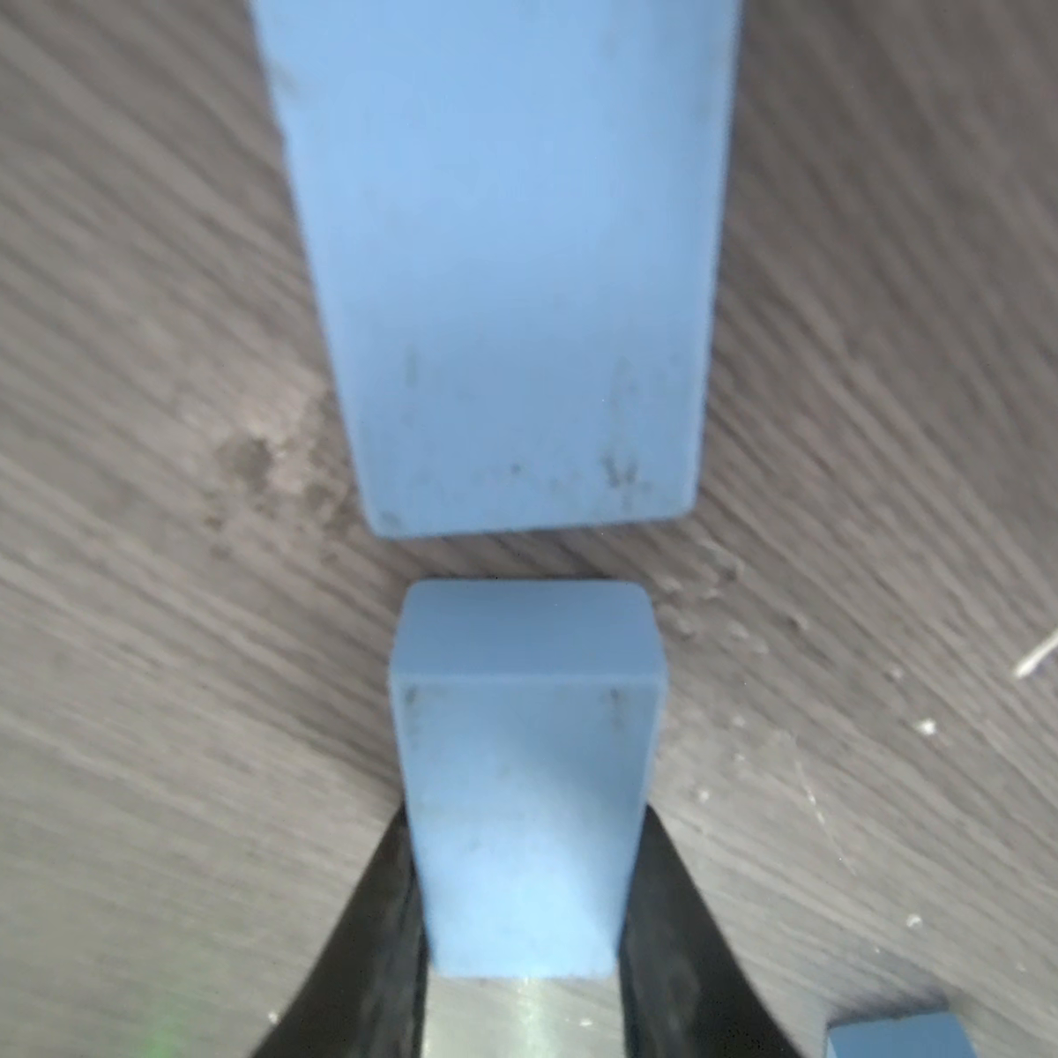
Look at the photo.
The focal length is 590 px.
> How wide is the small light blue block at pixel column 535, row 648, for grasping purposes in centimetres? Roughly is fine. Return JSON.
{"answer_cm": 3}
